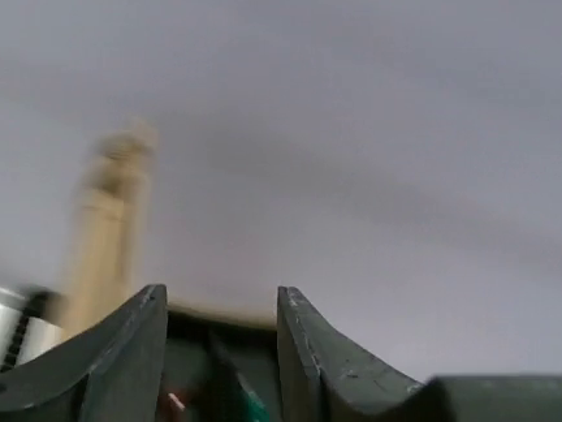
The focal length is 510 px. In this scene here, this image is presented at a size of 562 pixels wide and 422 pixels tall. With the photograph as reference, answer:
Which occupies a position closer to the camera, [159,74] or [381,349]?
[159,74]

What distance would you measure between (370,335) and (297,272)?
17.7 cm

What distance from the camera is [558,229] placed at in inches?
28.68

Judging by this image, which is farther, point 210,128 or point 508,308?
point 508,308

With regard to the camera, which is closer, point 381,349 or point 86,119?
point 86,119

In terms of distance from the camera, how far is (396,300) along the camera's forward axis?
795mm

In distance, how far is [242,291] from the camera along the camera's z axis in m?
0.786

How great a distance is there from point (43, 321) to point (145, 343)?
0.742m

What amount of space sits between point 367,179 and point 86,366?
623mm

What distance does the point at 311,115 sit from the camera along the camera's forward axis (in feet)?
2.092

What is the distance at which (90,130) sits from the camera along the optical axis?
2.113 ft

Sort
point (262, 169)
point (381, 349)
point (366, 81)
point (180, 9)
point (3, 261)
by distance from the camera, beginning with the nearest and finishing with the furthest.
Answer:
point (180, 9) → point (366, 81) → point (262, 169) → point (3, 261) → point (381, 349)

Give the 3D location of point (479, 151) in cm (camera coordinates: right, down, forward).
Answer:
(24.8, -7.4, 66.6)

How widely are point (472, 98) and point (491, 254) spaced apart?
9.47 inches

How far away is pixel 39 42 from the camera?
0.585 meters

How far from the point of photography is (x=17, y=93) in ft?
2.020

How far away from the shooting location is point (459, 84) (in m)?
0.620

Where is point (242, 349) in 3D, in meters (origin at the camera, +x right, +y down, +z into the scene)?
(-0.051, 0.184, 0.669)

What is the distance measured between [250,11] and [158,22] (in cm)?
10.5

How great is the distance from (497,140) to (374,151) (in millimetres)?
151

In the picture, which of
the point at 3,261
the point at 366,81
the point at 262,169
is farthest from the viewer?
the point at 3,261

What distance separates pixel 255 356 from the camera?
0.675 m

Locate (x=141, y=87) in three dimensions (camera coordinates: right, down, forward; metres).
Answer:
(-0.170, -0.149, 0.615)
